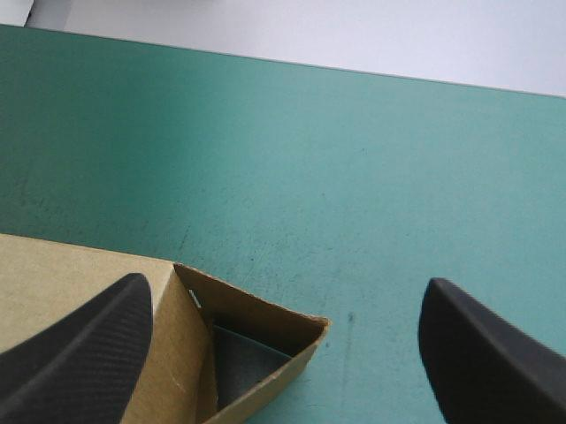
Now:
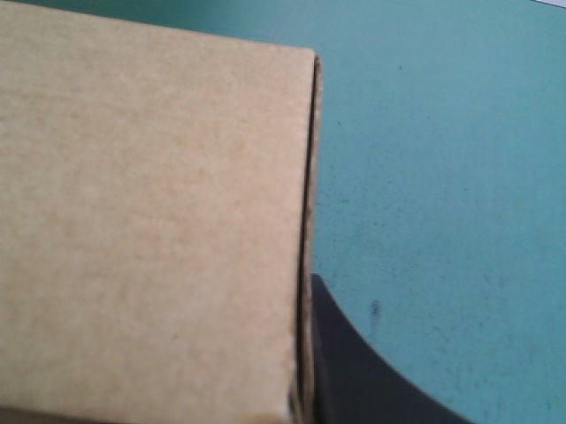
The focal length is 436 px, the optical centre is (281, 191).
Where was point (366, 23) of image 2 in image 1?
[339, 116]
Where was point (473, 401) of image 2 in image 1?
[411, 369]
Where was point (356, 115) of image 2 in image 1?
[335, 187]
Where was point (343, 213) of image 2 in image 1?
[329, 257]
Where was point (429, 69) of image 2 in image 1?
[384, 147]
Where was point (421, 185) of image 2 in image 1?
[379, 233]
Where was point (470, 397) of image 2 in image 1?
[410, 367]
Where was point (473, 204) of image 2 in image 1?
[413, 244]
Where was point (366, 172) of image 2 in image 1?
[343, 228]
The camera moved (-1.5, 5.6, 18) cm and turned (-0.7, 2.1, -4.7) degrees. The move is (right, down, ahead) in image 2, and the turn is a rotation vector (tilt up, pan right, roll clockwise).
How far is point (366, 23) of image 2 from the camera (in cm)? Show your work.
Match in image 1: (339, 116)
Lens distortion: small
Corrected for the turn = (339, 116) rotated by (0.7, -2.1, 4.7) degrees = (329, 115)
Parallax in y = 115 - 23 = 92 px
Pixels from centre = 115 - 191 = -76 px
Depth = (focal length * move down - pixels from centre * move ahead) / parallax = (436 * 5.6 - (-76) * 18) / 92 = (2441.6 - (-1368)) / 92 = 3809.6 / 92 = 41.4 cm
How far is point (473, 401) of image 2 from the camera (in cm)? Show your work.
Match in image 1: (411, 369)
Lens distortion: small
Corrected for the turn = (411, 369) rotated by (0.7, -2.1, 4.7) degrees = (379, 370)
Parallax in x = 379 - 473 = -94 px
Pixels from centre = 379 - 281 = 98 px
Depth = (focal length * move right - pixels from centre * move ahead) / parallax = (436 * (-1.5) - 98 * 18) / (-94) = (-654 - 1764) / (-94) = -2418 / (-94) = 25.7 cm
